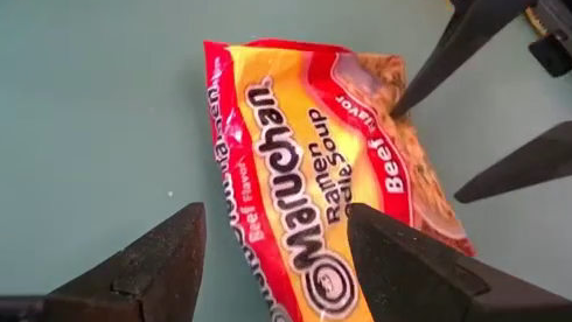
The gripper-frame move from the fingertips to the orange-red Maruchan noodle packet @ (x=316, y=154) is 18 mm right, 6 mm up and 39 mm forward.
